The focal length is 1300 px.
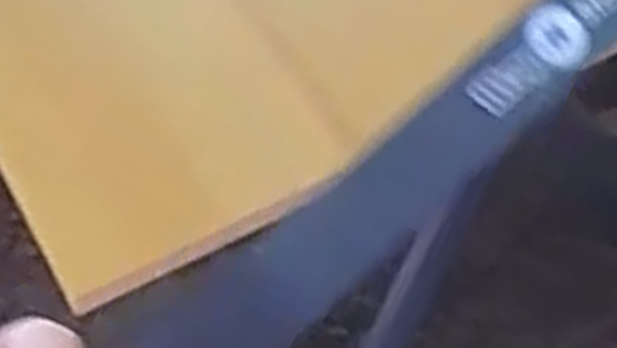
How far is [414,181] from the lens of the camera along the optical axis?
0.286m

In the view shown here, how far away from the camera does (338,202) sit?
0.286 m

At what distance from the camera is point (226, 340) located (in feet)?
0.914

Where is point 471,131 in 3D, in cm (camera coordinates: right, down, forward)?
(3.6, -1.0, 29.0)

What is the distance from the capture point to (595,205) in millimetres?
1107

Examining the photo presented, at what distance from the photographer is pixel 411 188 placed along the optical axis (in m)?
0.286

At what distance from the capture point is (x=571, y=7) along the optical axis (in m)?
0.295

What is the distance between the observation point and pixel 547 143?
3.712 ft

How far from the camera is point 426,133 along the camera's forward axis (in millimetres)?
288

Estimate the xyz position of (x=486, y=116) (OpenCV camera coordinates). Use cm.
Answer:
(4.0, -1.3, 29.0)

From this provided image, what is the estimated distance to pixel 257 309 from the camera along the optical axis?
28.1 centimetres
